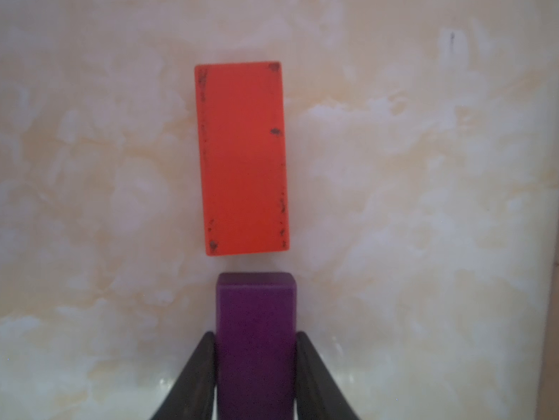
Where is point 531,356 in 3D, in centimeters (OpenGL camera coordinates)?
(11.1, -6.1, -11.8)

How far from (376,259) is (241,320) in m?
0.061

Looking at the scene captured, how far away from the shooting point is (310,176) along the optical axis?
0.099m

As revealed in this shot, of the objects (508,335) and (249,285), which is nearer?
(249,285)

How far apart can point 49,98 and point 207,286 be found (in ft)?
0.300

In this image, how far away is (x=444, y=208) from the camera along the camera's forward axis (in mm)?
108

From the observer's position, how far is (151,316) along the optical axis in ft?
0.305

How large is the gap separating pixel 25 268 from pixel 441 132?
176 mm

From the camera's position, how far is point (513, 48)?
0.355ft

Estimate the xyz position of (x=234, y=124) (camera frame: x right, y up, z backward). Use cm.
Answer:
(-1.6, 2.7, -8.0)

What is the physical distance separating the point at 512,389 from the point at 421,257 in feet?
0.234

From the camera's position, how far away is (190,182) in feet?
0.303

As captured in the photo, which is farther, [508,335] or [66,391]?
[508,335]

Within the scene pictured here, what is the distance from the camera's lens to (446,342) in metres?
0.112

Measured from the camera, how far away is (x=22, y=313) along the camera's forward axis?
0.085 m

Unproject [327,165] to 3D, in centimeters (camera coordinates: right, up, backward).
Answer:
(1.9, 1.7, -10.0)

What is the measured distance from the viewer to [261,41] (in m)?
0.093

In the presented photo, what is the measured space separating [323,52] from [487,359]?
0.467ft

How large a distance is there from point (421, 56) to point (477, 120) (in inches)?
1.36

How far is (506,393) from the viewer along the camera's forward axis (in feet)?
0.387
